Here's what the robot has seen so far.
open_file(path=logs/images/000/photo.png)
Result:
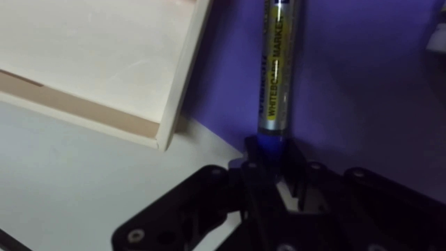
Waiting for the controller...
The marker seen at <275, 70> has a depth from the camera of 14.0cm.
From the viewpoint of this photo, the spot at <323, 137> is 17.4cm away.
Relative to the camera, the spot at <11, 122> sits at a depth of 18.0cm.
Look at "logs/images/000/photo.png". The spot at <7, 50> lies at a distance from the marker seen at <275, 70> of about 16.4cm.
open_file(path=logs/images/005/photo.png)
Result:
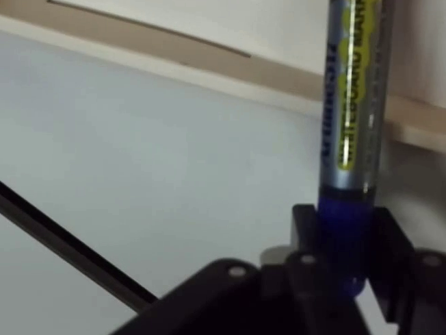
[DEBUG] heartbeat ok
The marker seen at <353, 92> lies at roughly 14.2cm from the camera.
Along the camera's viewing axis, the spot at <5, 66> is 21.9cm out.
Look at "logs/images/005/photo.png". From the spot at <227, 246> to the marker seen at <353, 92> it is 12.1cm.
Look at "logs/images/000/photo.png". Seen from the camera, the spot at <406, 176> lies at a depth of 18.2cm.
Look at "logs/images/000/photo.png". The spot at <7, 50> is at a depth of 15.8cm.
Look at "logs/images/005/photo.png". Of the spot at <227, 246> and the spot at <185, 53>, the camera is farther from the spot at <227, 246>.
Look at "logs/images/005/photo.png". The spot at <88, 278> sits 27.6cm from the camera.
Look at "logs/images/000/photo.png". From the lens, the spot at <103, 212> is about 20.6cm away.
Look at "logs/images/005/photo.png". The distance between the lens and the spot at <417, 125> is 16.2cm.
